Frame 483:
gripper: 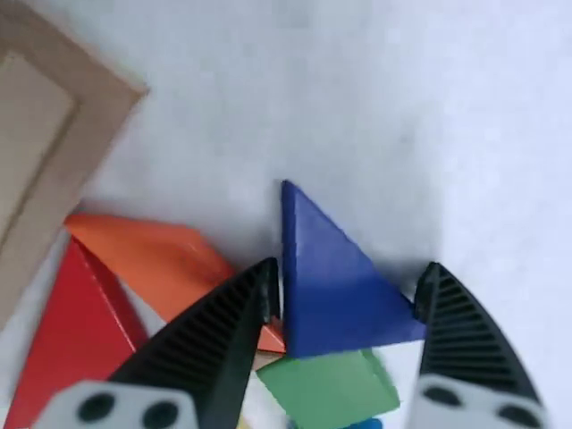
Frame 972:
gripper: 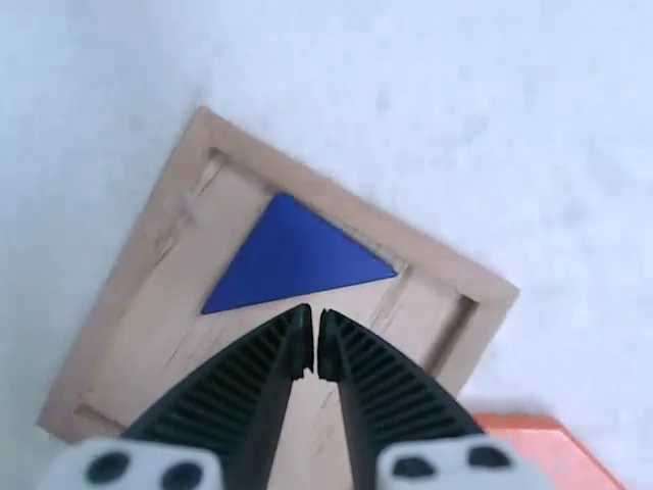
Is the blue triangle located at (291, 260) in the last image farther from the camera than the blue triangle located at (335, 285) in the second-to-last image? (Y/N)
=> Y.
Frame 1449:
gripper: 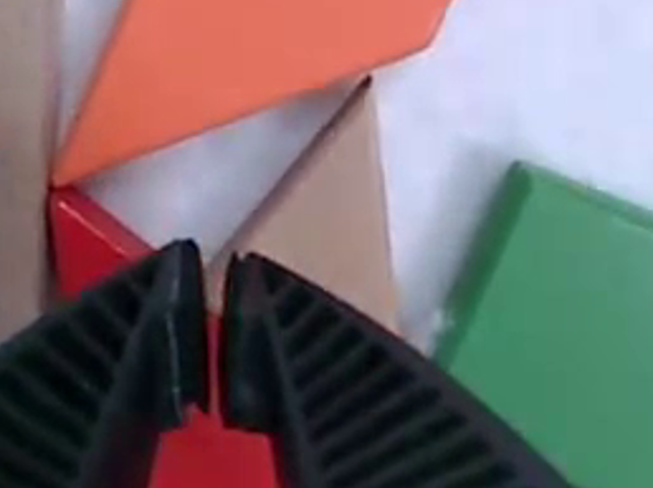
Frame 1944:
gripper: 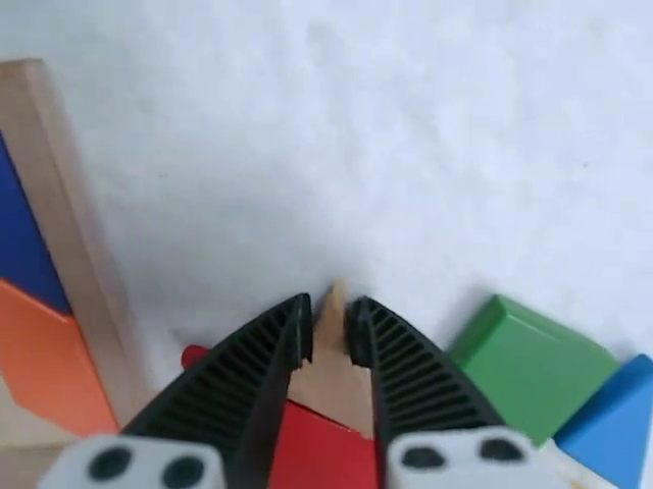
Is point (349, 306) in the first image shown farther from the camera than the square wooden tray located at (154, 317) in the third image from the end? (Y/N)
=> N.
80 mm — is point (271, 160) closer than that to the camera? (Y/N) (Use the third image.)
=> N.
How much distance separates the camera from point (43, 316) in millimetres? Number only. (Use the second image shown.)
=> 161
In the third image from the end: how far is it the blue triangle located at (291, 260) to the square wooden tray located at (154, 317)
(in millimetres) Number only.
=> 51
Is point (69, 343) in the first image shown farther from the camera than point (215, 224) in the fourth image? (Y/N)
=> Y.
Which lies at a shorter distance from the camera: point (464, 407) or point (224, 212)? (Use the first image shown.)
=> point (464, 407)
